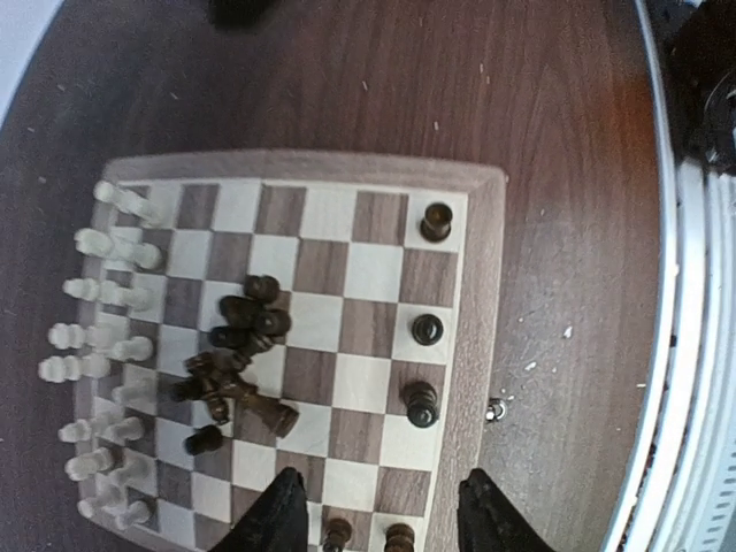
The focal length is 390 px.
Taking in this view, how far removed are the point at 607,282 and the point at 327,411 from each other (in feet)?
0.63

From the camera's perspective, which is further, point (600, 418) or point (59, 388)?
point (59, 388)

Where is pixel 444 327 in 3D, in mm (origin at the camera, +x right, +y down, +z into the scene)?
(35, 22, 205)

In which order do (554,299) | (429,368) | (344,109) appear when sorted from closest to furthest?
(429,368) < (554,299) < (344,109)

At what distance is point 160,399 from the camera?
0.706 feet

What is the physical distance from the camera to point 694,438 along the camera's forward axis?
20.3 centimetres

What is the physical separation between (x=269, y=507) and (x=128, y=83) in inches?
14.71

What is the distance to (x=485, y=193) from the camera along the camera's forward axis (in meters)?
0.21

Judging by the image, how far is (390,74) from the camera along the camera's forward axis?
0.25 meters

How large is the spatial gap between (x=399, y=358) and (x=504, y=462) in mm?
99

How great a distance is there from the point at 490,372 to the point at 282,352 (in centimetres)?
11.6

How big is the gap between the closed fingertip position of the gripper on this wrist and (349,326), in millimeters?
122

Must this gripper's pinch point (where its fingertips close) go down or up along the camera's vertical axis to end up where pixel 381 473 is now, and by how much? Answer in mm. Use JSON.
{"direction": "down", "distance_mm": 51}

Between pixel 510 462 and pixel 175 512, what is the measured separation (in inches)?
8.82

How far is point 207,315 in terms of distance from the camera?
0.22m

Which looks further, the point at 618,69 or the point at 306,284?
the point at 618,69

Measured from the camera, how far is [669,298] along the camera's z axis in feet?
0.71

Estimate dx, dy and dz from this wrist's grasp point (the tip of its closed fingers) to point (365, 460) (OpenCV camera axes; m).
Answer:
(-0.009, 0.044, 0.108)

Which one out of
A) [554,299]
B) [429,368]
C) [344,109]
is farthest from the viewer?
[344,109]

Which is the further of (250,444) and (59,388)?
(59,388)

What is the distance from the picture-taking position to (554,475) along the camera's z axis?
21.4 cm

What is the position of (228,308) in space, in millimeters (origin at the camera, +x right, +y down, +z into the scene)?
(-72, 11, 177)

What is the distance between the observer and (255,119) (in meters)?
0.26

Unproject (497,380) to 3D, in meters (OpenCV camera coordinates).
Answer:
(0.072, 0.057, 0.223)

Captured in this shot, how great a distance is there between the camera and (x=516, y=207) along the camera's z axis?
0.23m

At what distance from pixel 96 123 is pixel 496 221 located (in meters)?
0.35

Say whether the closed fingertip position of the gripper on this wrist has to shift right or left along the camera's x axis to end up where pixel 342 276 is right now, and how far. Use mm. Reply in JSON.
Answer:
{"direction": "left", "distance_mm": 21}
